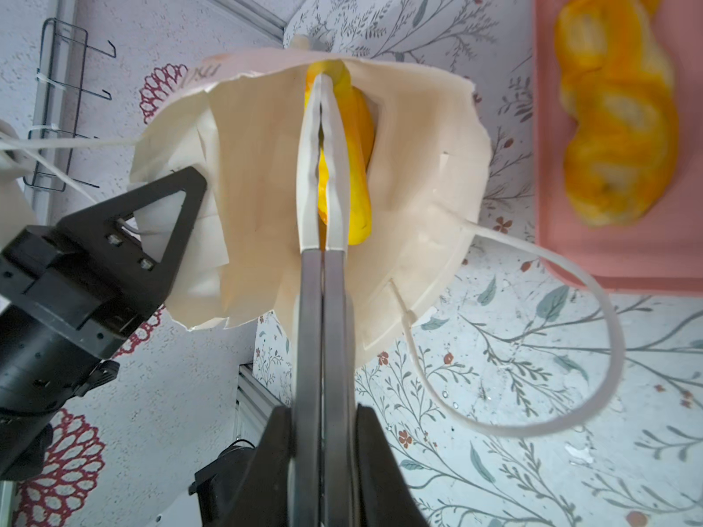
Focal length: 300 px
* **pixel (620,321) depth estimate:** 200 mm
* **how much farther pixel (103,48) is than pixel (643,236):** 276 mm
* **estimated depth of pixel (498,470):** 244 mm
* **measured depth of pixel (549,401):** 223 mm
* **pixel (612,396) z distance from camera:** 199 mm
